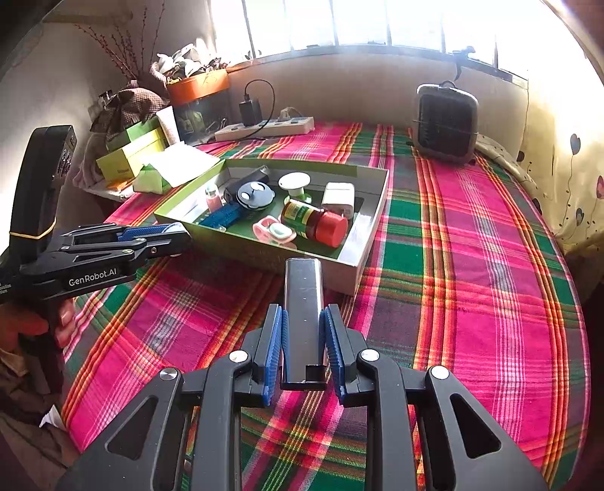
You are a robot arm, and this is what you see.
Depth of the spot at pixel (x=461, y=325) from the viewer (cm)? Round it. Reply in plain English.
Depth: 14 cm.
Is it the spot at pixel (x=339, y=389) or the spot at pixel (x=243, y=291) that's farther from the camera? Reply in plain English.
My answer is the spot at pixel (x=243, y=291).
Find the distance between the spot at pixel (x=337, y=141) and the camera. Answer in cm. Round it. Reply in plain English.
The depth is 42 cm.
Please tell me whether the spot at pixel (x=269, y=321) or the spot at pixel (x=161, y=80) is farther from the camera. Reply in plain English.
The more distant is the spot at pixel (x=161, y=80).
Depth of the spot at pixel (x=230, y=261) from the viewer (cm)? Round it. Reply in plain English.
About 22 cm.
